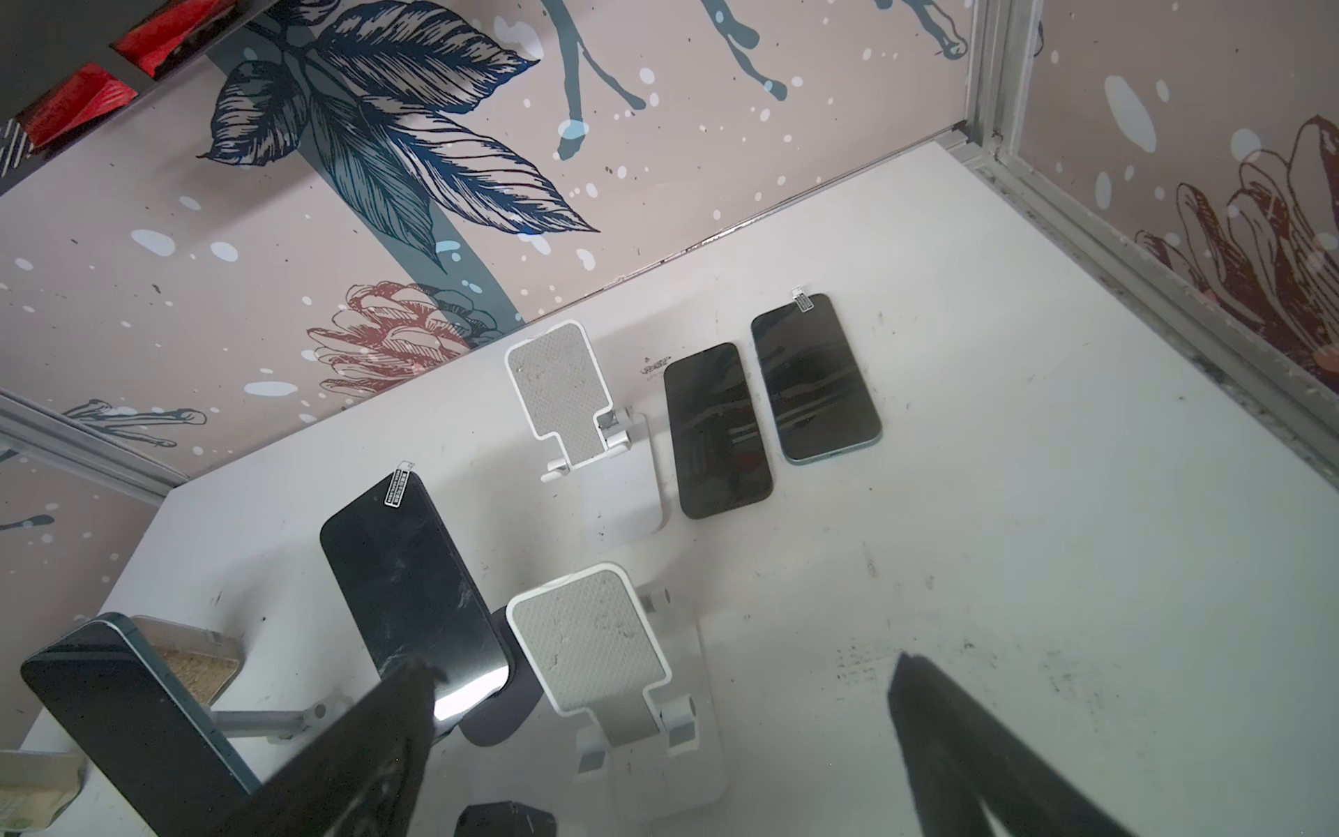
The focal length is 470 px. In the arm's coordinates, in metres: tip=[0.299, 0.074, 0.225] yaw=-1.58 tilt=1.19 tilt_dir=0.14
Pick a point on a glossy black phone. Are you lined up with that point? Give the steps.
Glossy black phone: pixel (406, 582)
Going straight down, the gripper lands at: (807, 767)
Offset right in the image ~ -0.215 m
Offset up in the image ~ 0.089 m
Image right, in the arm's axes = (cos(yaw), sin(yaw)) = (cos(-1.58), sin(-1.58)) = (-0.009, -1.000)
Image up, in the arm's axes = (-sin(yaw), cos(yaw)) = (1.000, -0.009)
Move = offset right * image right + offset up * image up = -0.215 * (-0.009, -1.000) + 0.089 * (1.000, -0.009) = (0.091, 0.214) m
Target = tip + move = (0.299, 0.074) + (0.091, 0.214) = (0.390, 0.288) m
Length of the move = sqrt(0.091**2 + 0.214**2) = 0.233 m
Lined up (within 0.02 m)? 0.233 >= 0.02, so no
